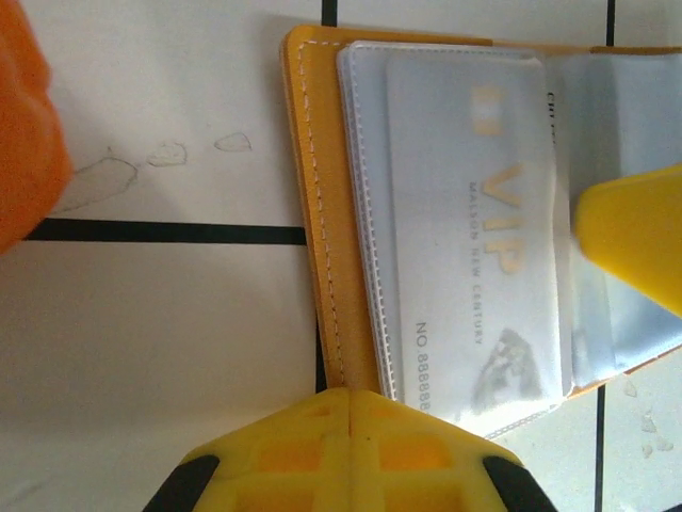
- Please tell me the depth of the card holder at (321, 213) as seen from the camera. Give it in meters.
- 0.088 meters
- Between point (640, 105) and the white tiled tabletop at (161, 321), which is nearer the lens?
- the white tiled tabletop at (161, 321)
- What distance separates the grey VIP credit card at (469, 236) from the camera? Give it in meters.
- 0.100 meters
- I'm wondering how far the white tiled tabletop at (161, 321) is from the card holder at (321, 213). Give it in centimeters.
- 3.8 centimeters
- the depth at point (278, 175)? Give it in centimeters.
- 9.1 centimeters
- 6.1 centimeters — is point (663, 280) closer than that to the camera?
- nope
